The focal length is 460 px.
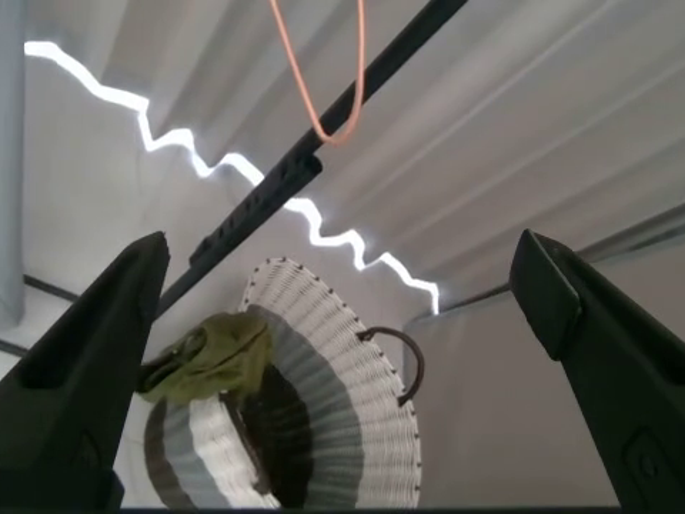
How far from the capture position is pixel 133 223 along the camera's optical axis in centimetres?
112.2

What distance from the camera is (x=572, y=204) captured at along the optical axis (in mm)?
1321

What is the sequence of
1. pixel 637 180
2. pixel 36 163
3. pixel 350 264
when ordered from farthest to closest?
pixel 350 264, pixel 637 180, pixel 36 163

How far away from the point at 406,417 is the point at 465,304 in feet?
2.593

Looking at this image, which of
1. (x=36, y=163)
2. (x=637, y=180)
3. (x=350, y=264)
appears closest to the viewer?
(x=36, y=163)

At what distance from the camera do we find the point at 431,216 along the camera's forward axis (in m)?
1.433

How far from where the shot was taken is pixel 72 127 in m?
1.107

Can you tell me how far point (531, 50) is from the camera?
1.004 metres

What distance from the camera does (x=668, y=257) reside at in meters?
1.157

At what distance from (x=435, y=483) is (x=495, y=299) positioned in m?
0.559

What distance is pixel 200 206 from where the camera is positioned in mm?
1268

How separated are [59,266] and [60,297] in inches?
2.89

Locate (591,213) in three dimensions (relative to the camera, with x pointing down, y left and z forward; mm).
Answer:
(-122, -691, 1342)

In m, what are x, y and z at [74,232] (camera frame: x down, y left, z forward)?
(-0.058, 0.621, 1.020)

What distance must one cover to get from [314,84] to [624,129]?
0.730 m

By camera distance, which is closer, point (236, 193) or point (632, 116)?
point (632, 116)

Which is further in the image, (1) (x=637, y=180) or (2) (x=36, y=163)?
(1) (x=637, y=180)

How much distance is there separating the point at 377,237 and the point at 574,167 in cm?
60.1

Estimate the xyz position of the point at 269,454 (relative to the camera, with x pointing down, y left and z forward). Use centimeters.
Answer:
(44.8, 16.8, 103.3)

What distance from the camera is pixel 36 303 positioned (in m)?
0.910

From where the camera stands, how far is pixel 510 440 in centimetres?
119.2

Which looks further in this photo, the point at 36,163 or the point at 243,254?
the point at 243,254

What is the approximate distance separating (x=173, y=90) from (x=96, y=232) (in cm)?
41.2
